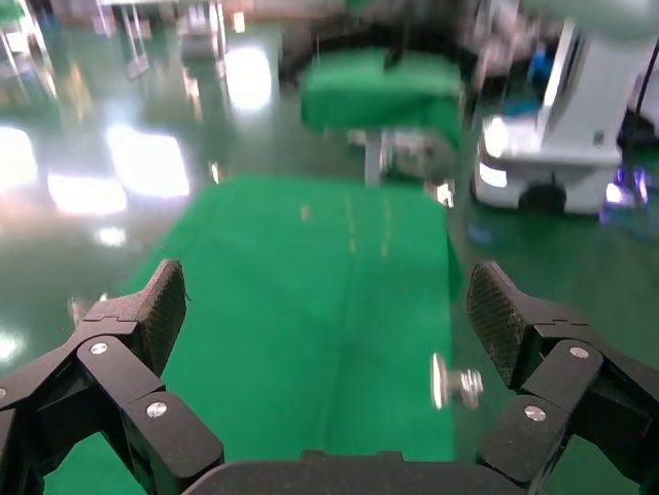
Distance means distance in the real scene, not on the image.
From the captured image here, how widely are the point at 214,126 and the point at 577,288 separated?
2.207 m

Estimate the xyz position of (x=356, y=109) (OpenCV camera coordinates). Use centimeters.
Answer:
(8.8, -45.3, 148.6)

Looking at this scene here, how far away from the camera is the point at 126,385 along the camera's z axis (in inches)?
3.58

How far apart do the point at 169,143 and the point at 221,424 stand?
231.8cm

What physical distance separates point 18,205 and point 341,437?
6.760 feet

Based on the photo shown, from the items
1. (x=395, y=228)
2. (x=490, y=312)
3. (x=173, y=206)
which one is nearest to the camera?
(x=490, y=312)

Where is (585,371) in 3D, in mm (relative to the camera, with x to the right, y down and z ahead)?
(56, 27, 100)

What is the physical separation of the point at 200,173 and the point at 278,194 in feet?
4.687

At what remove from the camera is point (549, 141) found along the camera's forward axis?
1.836 m

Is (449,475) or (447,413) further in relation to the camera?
(447,413)

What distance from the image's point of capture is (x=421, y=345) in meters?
0.694

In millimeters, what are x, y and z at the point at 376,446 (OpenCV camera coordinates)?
(59, 251, 567)

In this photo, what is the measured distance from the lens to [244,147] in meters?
2.602

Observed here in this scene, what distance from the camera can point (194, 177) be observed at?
2281 mm

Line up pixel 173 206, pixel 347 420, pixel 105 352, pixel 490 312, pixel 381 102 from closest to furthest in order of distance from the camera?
pixel 105 352, pixel 490 312, pixel 347 420, pixel 381 102, pixel 173 206

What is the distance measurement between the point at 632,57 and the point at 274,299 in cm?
161.6

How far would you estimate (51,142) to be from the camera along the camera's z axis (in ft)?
8.198

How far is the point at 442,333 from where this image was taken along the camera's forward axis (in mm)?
713

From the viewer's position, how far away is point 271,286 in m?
0.789

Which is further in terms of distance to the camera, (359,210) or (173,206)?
(173,206)

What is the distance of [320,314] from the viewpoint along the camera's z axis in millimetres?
741

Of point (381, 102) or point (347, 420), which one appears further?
point (381, 102)

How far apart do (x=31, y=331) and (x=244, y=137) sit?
1695 millimetres
